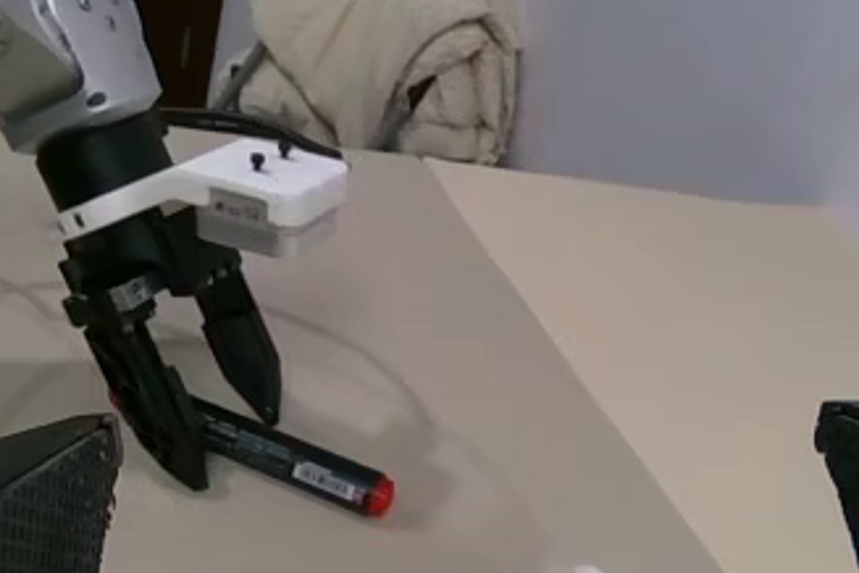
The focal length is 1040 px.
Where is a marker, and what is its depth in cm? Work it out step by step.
Location: (279, 456)
Edges: (205, 426), (392, 503)
Apparent size = sqrt((392 - 205)**2 + (503 - 426)**2) = 202 px
True size ~ 8.0 cm
Depth = focal length * true size / apparent size = 1040 * 8.0 / 202 = 41.2 cm
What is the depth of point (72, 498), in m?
0.09
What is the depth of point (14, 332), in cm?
44.0
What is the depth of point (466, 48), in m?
1.25
